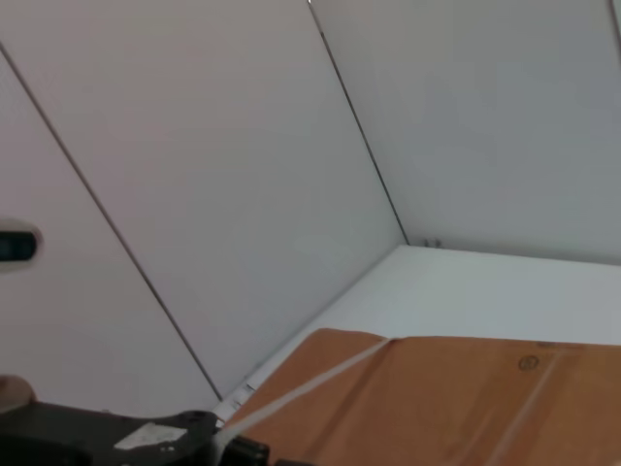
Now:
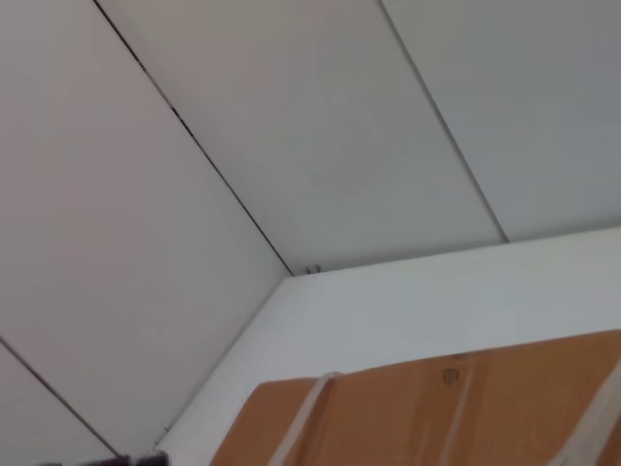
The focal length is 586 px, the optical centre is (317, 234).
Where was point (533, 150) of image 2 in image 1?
out of view
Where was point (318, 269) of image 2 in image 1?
[438, 244]
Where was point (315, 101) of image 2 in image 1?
[488, 68]
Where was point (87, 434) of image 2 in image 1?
[186, 355]
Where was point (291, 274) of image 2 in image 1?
[407, 242]
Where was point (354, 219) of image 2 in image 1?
[494, 203]
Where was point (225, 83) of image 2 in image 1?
[390, 31]
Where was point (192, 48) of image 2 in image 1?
out of view
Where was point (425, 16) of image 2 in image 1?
out of view
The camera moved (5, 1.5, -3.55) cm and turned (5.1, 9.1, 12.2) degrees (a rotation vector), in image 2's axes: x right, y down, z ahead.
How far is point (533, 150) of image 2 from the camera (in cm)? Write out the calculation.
Same point in image 1: out of view, so can't triangulate
Estimated depth ≈ 62.2 cm
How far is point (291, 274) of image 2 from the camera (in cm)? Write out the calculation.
Same point in image 1: (407, 242)
Lens distortion: small
With the camera's turn undone = (407, 242) rotated by (-5.1, -9.1, -12.2) degrees = (319, 284)
Parallax in x = 319 − 291 = 28 px
Pixels from centre = 319 − 317 = 2 px
Depth = (focal length × move right − pixels from centre × move ahead) / parallax = (586 × 5 − 2 × (-3.55)) / 28 = (2930 − (-7.1)) / 28 = 2937.1 / 28 = 104.9 cm
